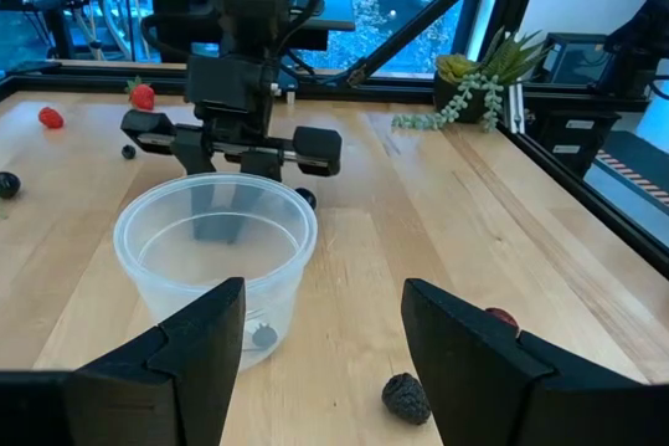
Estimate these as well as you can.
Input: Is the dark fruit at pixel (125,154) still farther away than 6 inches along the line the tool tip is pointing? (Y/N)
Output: Y
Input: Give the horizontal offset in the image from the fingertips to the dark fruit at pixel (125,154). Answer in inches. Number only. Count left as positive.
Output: 7.5
